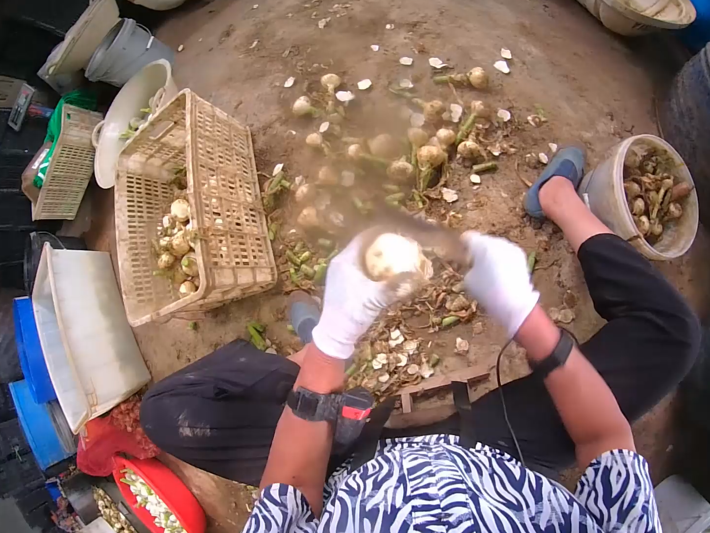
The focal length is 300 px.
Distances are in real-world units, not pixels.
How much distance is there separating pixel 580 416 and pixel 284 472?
1.193ft

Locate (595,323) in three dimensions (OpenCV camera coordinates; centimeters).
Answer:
(60.1, 12.8, 57.1)

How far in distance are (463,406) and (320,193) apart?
1.916 feet

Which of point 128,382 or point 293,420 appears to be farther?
point 128,382

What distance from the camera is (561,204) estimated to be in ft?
1.658

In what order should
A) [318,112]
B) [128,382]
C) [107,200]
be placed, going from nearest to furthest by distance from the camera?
[318,112] → [128,382] → [107,200]

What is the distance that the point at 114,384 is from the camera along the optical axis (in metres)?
0.792

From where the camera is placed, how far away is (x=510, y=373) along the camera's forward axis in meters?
0.619

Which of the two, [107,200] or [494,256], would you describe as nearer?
[494,256]

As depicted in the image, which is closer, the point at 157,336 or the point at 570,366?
the point at 570,366

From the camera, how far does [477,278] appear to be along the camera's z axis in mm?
336

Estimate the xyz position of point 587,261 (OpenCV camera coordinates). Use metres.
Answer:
(0.408, -0.019, 0.417)

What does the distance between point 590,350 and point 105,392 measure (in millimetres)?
1433

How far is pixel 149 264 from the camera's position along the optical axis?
71.1 centimetres

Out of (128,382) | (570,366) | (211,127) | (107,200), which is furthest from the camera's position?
(107,200)

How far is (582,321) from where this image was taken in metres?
0.580

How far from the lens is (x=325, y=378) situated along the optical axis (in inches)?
12.70

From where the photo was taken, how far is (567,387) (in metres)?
0.267

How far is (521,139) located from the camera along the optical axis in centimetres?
62.1

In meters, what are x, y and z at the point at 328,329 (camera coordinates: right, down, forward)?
(-0.029, 0.069, 0.328)

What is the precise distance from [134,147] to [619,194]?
1.164m

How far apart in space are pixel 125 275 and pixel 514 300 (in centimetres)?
85.3

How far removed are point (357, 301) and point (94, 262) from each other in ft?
4.114
